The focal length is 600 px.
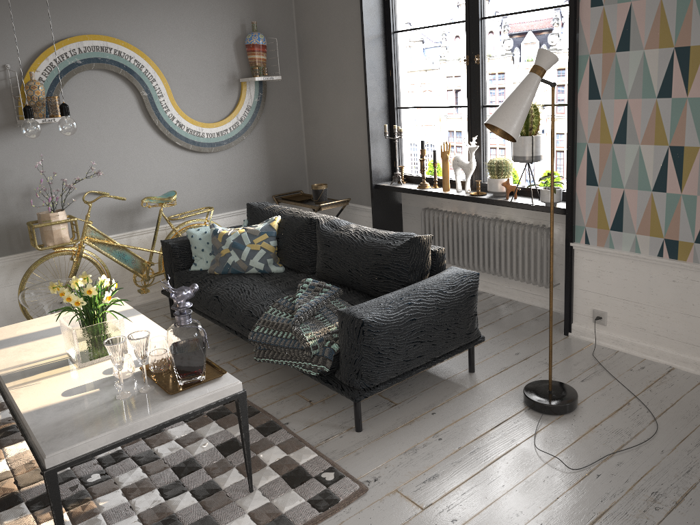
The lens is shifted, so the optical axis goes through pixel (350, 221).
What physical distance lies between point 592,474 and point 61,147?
3.91 metres

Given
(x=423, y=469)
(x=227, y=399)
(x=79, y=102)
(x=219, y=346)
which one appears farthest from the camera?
(x=79, y=102)

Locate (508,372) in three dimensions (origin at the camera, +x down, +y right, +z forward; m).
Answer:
(0.84, 0.87, 3.33)

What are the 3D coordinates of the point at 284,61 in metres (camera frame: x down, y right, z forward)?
(-1.43, -0.59, 5.40)

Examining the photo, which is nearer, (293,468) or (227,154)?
(293,468)

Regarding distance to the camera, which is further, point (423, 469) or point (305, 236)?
point (305, 236)

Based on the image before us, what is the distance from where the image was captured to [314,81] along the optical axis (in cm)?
535

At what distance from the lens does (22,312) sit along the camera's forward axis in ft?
13.5

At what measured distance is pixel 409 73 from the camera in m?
47.1

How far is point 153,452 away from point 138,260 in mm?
2098

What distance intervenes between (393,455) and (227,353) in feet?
4.99

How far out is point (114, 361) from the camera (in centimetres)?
224

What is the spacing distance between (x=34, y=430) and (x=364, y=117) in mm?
3450

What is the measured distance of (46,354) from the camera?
272 cm

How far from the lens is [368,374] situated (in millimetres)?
2792

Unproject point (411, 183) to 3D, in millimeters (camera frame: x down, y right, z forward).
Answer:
(-304, 499, 4883)

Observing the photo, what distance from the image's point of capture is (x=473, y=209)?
4.57m

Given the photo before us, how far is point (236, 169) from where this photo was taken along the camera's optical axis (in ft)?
17.2

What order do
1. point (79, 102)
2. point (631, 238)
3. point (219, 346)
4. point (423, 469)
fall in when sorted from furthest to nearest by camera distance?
point (79, 102) → point (219, 346) → point (631, 238) → point (423, 469)

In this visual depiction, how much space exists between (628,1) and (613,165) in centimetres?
86

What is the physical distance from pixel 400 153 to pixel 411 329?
2.40m

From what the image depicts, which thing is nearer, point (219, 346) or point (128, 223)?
point (219, 346)

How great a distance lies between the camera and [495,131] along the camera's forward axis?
2.73 metres
